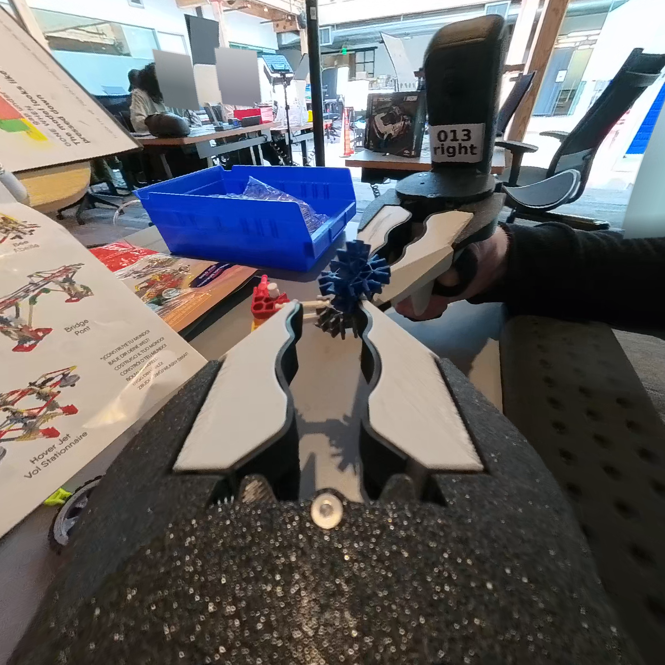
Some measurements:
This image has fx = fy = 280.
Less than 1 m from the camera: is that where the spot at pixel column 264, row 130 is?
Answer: No.
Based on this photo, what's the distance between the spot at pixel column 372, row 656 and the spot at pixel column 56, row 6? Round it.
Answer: roughly 796 cm
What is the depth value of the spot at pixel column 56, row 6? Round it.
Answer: Around 434 cm.
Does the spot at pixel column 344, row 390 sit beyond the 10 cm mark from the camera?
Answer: Yes.
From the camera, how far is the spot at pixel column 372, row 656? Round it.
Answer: The spot at pixel column 372, row 656 sits about 4 cm away.
